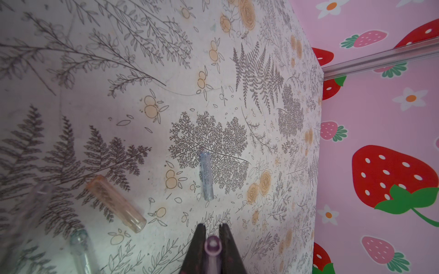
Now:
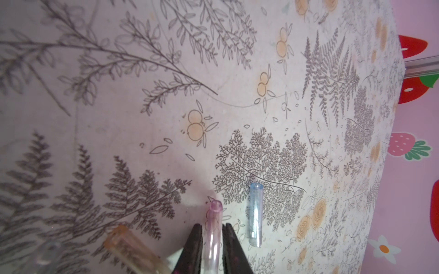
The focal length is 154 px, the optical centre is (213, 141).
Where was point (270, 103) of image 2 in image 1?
[209, 94]
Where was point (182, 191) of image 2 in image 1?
[144, 155]
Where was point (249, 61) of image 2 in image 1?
[189, 63]
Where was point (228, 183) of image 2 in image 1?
[181, 152]
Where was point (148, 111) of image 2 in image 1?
[113, 95]
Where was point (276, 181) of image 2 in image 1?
[223, 153]
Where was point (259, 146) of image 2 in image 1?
[204, 125]
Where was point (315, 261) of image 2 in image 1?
[268, 223]
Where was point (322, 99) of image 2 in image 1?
[253, 93]
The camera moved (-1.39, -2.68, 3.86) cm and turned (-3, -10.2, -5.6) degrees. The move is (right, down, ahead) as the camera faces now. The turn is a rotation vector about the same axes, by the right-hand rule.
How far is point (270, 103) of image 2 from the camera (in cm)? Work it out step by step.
Match in image 1: (209, 94)
Lens distortion: small
Without the rotation = (209, 94) rotated by (3, 10.2, 5.6) degrees = (242, 85)
Parallax in x = 242 - 270 = -28 px
Pixels from centre = 242 - 213 = 29 px
Depth = (focal length * move right - pixels from centre * move ahead) / parallax = (154 * (-1.39) - 29 * 3.86) / (-28) = (-214.06 - 111.94) / (-28) = -326 / (-28) = 11.6 cm
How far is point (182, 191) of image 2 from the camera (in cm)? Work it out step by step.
Match in image 1: (144, 155)
Lens distortion: small
Without the rotation = (144, 155) rotated by (3, 10.2, 5.6) degrees = (174, 141)
Parallax in y = 141 - 191 = -50 px
Pixels from centre = 141 - 141 = 0 px
Depth = (focal length * move down - pixels from centre * move ahead) / parallax = (154 * (-2.68) - 0 * 3.86) / (-50) = (-412.72 - 0) / (-50) = -412.72 / (-50) = 8.3 cm
